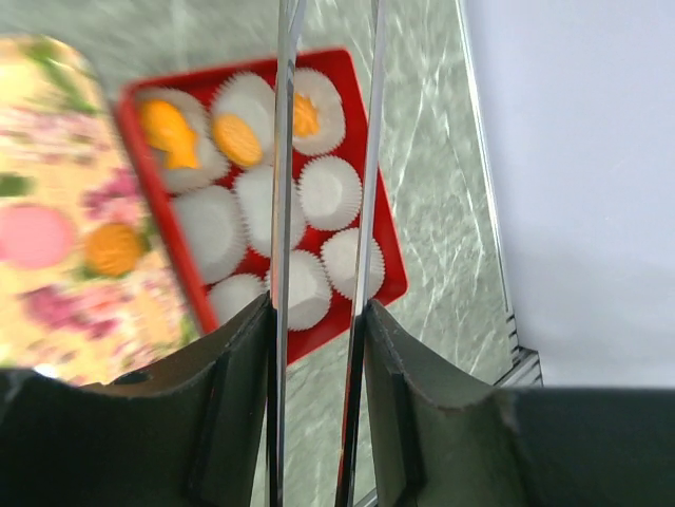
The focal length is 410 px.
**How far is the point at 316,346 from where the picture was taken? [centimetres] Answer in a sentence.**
Looking through the camera, the point at 316,346 is about 37.9 cm away.

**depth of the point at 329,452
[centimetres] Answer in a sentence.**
The range from the camera to the point at 329,452 is 47.1 cm.

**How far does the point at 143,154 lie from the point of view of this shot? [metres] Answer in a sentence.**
From the viewpoint of this photo, the point at 143,154 is 0.295 m away.

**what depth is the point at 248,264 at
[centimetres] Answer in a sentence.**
The distance from the camera to the point at 248,264 is 37.6 cm.

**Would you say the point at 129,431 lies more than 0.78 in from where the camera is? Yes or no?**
yes

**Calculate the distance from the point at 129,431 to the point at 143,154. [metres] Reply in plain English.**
Straight-line distance, the point at 129,431 to the point at 143,154: 0.287 m.

